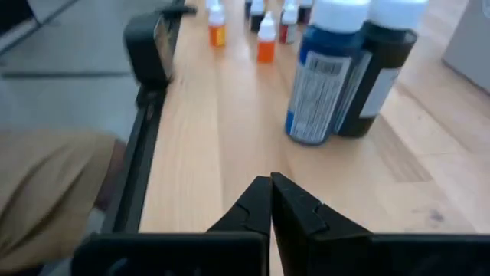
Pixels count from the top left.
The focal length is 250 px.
Q: distance from fingertips to the wider bottles at pixel [325, 69]? Round it.
A: 3 inches
